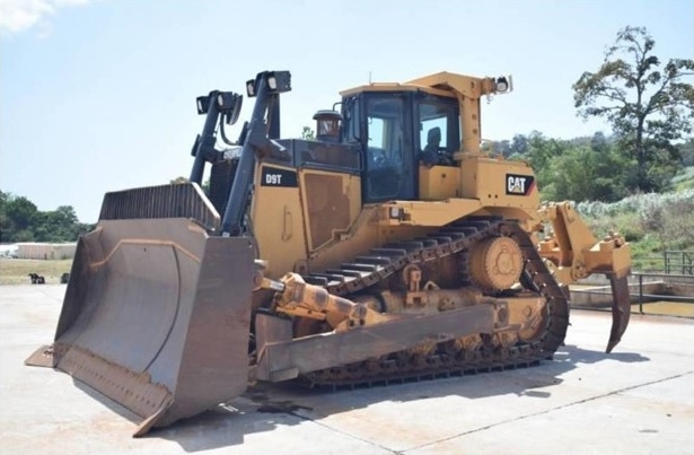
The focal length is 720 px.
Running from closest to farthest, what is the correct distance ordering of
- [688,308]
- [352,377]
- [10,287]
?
[352,377] → [688,308] → [10,287]

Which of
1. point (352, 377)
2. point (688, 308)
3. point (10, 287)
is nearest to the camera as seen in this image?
point (352, 377)

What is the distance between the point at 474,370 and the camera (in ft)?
27.2

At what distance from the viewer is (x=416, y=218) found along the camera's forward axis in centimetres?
802

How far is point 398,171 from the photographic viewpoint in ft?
28.1

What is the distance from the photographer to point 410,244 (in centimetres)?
795

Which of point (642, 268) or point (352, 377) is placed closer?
point (352, 377)

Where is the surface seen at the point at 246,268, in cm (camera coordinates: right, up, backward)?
(-84, -34, -601)

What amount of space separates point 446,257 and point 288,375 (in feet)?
9.37

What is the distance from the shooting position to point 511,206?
9000mm

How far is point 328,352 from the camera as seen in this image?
692 centimetres

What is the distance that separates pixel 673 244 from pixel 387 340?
78.7ft

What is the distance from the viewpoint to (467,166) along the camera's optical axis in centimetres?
884

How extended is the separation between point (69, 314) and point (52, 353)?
2.02ft

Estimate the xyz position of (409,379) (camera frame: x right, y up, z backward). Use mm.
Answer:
(676, -1659, -7789)

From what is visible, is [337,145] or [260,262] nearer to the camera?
[260,262]

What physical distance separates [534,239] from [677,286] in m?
10.6

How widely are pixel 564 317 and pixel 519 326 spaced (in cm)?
92

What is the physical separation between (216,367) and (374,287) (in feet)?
8.37

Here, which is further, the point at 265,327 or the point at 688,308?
the point at 688,308

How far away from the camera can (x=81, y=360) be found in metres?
8.01

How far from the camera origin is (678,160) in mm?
44031

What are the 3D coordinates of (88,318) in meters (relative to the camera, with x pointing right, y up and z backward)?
(-3.07, -1.08, -8.48)
